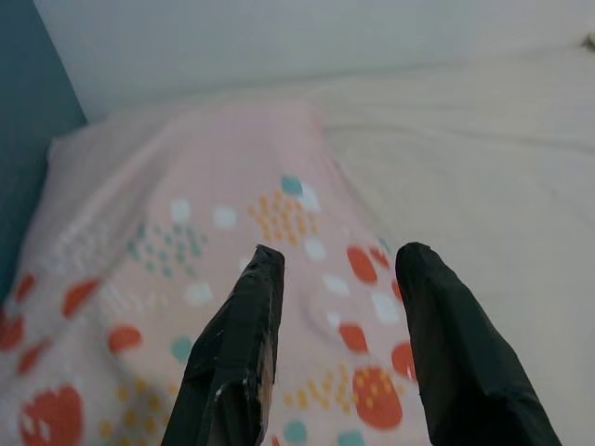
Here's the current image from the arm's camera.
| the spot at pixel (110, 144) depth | 42.9 cm. |
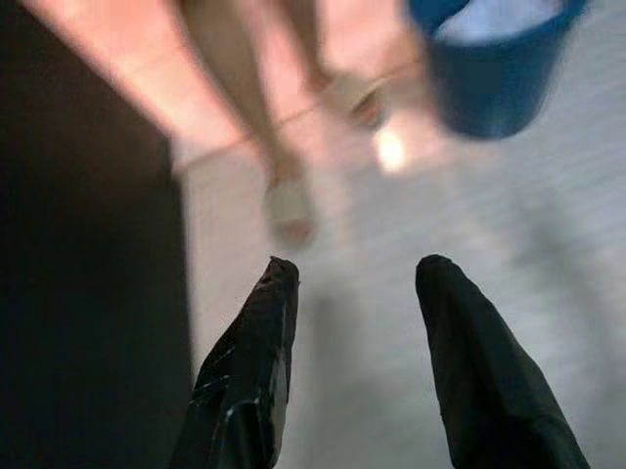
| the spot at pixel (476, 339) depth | 7.1 cm. |
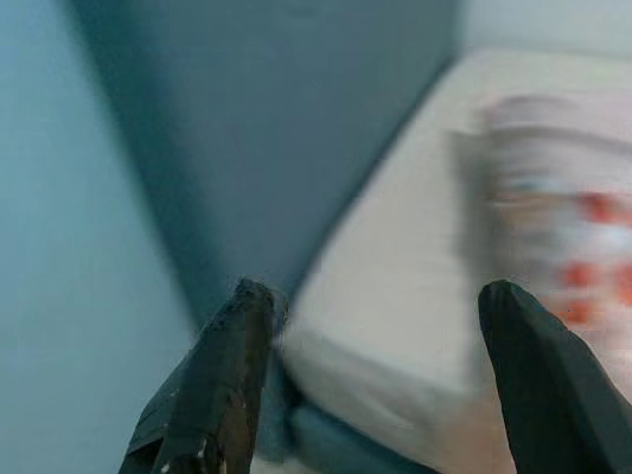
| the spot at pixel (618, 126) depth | 54.2 cm. |
